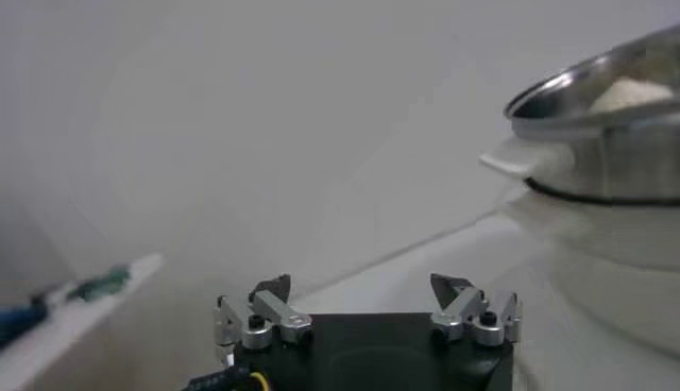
* **point (x=623, y=142) vs point (x=334, y=105) closest:** point (x=623, y=142)
* **viewer distance to point (x=43, y=53):** 0.549 m
* **estimated depth of point (x=583, y=137):** 0.251 m
